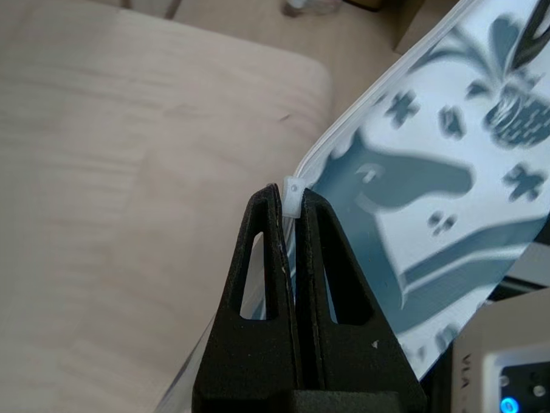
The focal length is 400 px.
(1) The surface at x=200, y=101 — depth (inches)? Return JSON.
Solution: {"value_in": 11.7}
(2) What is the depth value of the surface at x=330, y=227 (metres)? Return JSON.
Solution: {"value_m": 0.110}
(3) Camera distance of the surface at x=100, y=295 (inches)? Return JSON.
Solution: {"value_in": 8.8}
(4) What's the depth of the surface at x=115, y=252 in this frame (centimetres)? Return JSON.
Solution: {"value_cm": 23.6}
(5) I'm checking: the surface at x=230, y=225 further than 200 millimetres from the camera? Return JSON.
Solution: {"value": true}
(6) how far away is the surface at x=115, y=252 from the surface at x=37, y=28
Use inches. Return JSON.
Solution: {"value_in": 7.8}
